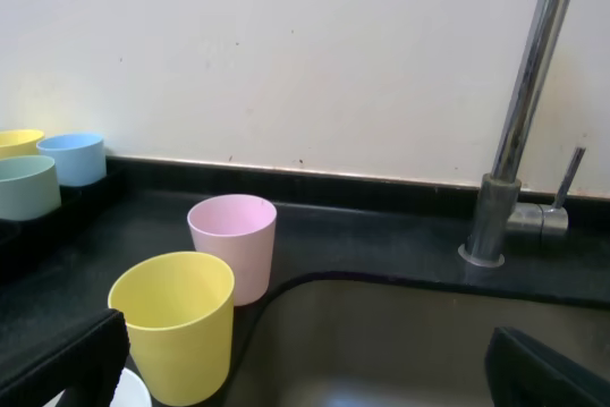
* **end effector lateral offset to the chrome faucet:** Right by 7.6 inches
* **the chrome faucet z distance from camera:** 14.5 inches
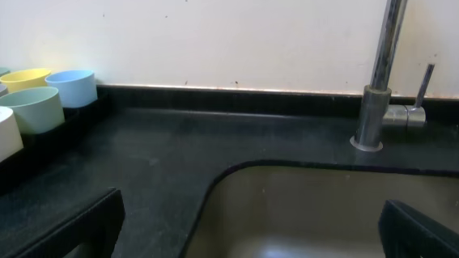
* **end effector lateral offset to the green cup located at (44, 115):** Left by 12.1 inches
* **the white cup located at (6, 135) z distance from camera:** 12.9 inches
